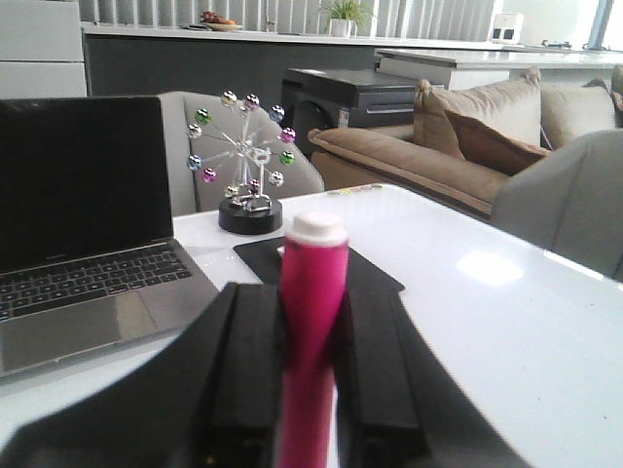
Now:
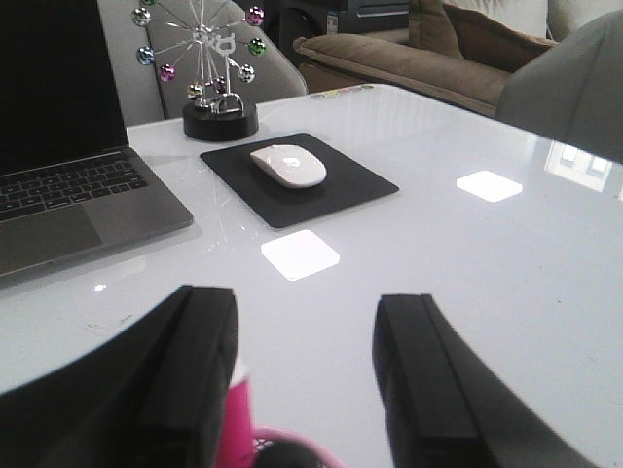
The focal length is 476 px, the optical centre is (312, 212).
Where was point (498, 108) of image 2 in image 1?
[493, 208]
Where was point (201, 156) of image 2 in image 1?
[235, 248]
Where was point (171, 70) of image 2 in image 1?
[213, 173]
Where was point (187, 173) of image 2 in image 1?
[223, 264]
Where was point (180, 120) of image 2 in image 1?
[215, 213]
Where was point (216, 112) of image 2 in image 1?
[248, 209]
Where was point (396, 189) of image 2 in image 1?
[403, 288]
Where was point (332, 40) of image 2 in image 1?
[343, 134]
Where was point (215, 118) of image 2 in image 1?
[247, 215]
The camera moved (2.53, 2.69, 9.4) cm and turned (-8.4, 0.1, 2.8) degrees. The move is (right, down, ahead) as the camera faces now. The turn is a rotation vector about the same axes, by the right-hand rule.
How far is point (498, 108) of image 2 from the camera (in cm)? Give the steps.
Same point in image 1: (493, 208)
Lens distortion: small
With the camera's turn undone = (493, 208) rotated by (8.4, -0.1, -2.8) degrees = (492, 129)
Disparity in y = 129 − 108 = 21 px
Pixels from centre = 129 − 212 = -83 px
Depth = (focal length × move down − pixels from centre × move ahead) ÷ disparity = (476 × 2.69 − (-83) × 9.4) ÷ 21 = (1280.44 − (-780.2)) ÷ 21 = 2060.64 ÷ 21 = 98.1 cm
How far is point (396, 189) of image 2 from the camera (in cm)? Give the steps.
Same point in image 1: (403, 288)
Lens distortion: small
With the camera's turn undone = (403, 288) rotated by (8.4, -0.1, -2.8) degrees = (403, 213)
Disparity in y = 213 − 189 = 24 px
Pixels from centre = 213 − 212 = 1 px
Depth = (focal length × move down − pixels from centre × move ahead) ÷ disparity = (476 × 2.69 − 1 × 9.4) ÷ 24 = (1280.44 − 9.4) ÷ 24 = 1271.04 ÷ 24 = 53.0 cm
